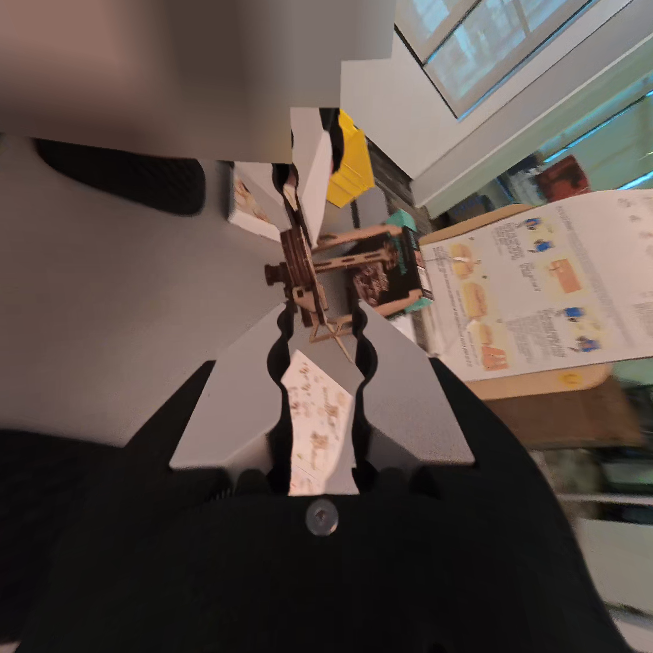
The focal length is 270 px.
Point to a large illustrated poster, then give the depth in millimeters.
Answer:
[530, 282], 453 millimeters

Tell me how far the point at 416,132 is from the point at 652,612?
5.056 m

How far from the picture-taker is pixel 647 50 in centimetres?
219.3

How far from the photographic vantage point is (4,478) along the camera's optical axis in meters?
0.208

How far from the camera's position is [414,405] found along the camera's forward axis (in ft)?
0.253

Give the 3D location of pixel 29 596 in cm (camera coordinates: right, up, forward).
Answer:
(-21.4, -19.4, 19.7)

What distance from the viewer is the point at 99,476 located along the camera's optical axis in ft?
0.793

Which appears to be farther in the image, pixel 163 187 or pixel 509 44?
pixel 509 44

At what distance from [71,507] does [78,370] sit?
120 millimetres

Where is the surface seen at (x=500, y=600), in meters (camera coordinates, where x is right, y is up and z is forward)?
(0.026, -0.041, 0.041)

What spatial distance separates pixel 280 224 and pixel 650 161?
5.857 m

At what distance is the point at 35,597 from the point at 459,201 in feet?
13.265

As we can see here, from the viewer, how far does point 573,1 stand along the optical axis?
217.9 cm

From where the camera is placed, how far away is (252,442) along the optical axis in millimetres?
67

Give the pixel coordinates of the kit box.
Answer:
(392, 272)

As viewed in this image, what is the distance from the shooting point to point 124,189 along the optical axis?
0.351 meters

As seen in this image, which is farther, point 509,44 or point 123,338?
point 509,44

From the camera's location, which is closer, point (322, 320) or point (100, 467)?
point (322, 320)

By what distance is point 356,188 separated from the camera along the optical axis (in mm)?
642
